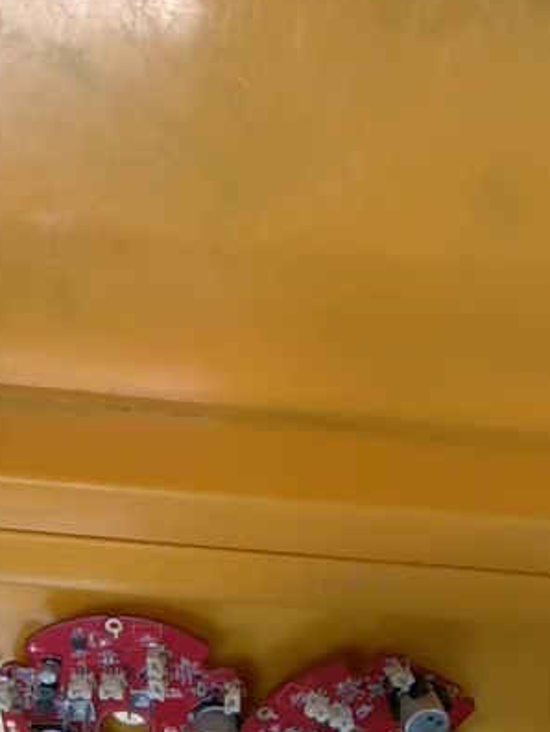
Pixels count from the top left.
The spot at [231, 533] or the spot at [344, 142]: which one is farther away from the camera? Reply in plain English.
The more distant is the spot at [344, 142].
The spot at [342, 649] or the spot at [143, 539]: which one is farther away from the camera? Reply in plain English.
The more distant is the spot at [342, 649].
From where this photo was taken, how far away is the spot at [220, 377]? Reply in plain English.
Somewhere near 240 millimeters.
If I drew a straight line from the spot at [220, 377] to the spot at [143, 539], how long would it be? Reply in plain English.
roughly 72 millimeters
So how far is the spot at [366, 668] from the spot at [344, 142]? Reply in plain English.
I'd say 179 millimeters.
Estimate the camera's range to the spot at [117, 216]. Reply in plain English.
Depth: 229 millimeters.
What distance separates the spot at [366, 668] from the camera? Reply in plain English.
254 millimeters or so.
Using depth, how far is the spot at [117, 216] from the spot at [342, 649]? Reply in plain English.
Best guess: 171 millimeters.
